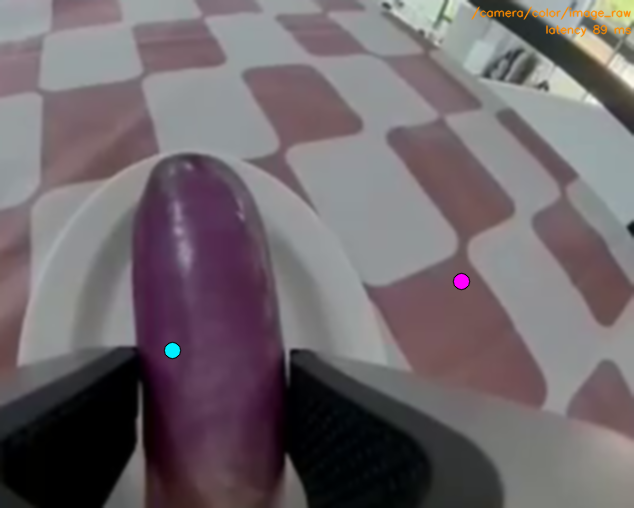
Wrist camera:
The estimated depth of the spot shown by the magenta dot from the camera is nineteen centimetres.
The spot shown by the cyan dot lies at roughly nine centimetres from the camera.
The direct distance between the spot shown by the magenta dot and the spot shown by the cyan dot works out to fifteen centimetres.
